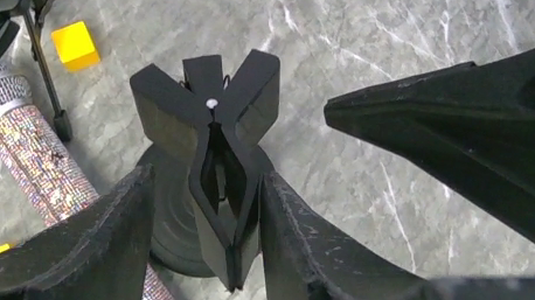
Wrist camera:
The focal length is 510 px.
- How far is it, along the gripper's heading, from the fingertips to the yellow cube at 73,39 in millimetres? Return JSON.
- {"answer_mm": 192}
- What left-right shift would put the TCP in line with the yellow cube at 73,39 in millimetres? Return JSON. Positive means right.
- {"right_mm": -107}
